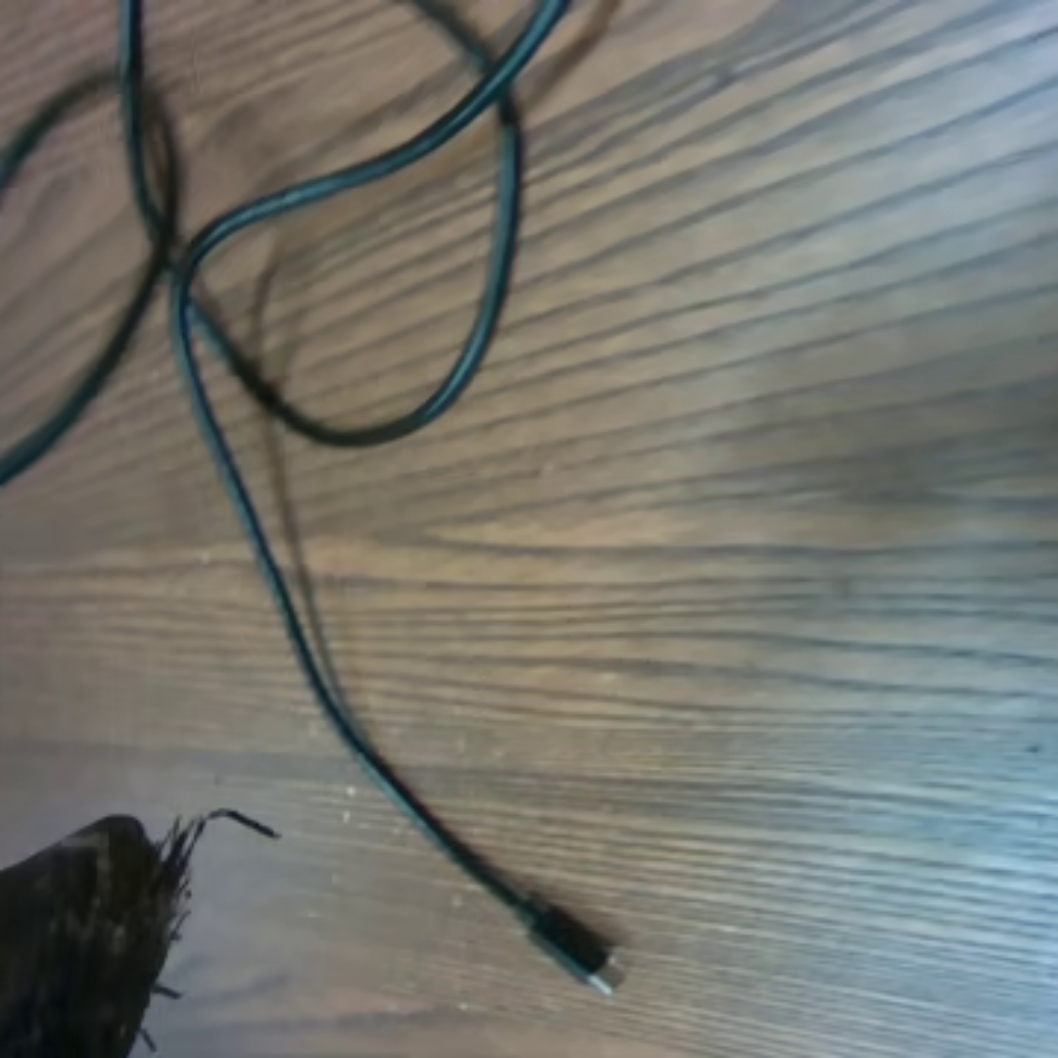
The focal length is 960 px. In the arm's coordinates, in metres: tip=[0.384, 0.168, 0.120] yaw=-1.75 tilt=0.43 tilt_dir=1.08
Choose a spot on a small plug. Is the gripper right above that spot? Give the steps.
Small plug: at (565, 938)
Where the gripper would land: (893, 524)
Gap right in the picture ≈ -0.083 m
Gap up in the picture ≈ -0.137 m
Picture right, in the arm's axes = (cos(yaw), sin(yaw)) = (cos(-1.75), sin(-1.75)) = (-0.178, -0.984)
Picture up, in the arm's axes = (-sin(yaw), cos(yaw)) = (0.984, -0.178)
Move = gap right × picture right + gap up × picture up = -0.083 × (-0.178, -0.984) + (-0.137) × (0.984, -0.178) = (-0.120, 0.106) m
Goal = tip + move = (0.384, 0.168) + (-0.120, 0.106) = (0.264, 0.274) m
Distance to move = √((-0.120)² + 0.106²) = 0.160 m
Lined up (within 0.02 m)? 0.160 ≥ 0.02, so no
